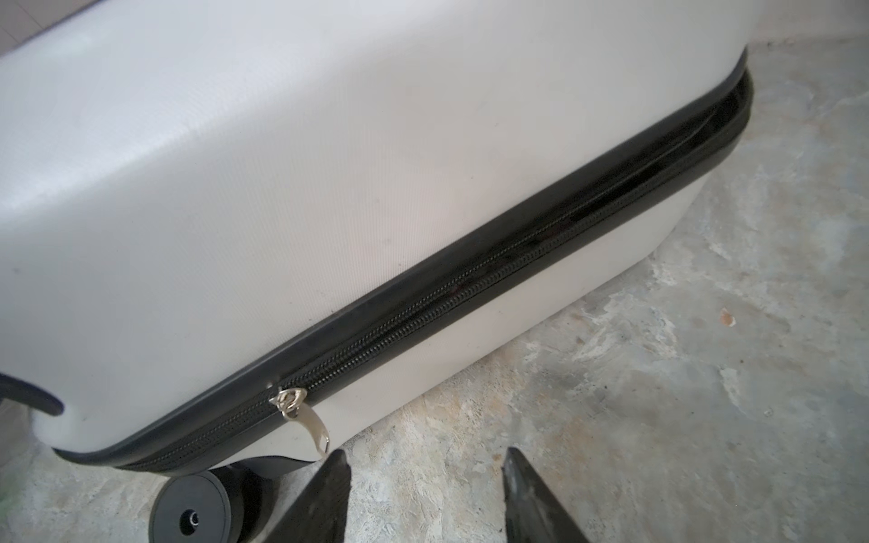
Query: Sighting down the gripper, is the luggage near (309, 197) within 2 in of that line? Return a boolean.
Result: False
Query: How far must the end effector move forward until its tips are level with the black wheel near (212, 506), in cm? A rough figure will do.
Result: It's 6 cm.
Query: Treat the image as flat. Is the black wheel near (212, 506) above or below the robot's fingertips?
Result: In the image, the black wheel near (212, 506) is below the robot's fingertips.
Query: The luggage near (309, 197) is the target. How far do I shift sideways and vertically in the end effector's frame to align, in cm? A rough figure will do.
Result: Move the gripper 3 cm left and 7 cm up.
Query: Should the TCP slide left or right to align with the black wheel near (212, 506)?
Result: Looks like left.
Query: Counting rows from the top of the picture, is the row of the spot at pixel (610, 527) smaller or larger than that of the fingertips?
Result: The row number is larger for the spot at pixel (610, 527).
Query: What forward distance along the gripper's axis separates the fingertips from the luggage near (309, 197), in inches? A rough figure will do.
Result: Around 1 in forward.
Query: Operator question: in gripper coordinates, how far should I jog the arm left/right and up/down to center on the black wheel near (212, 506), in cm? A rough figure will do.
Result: Shift 13 cm left and 11 cm down.
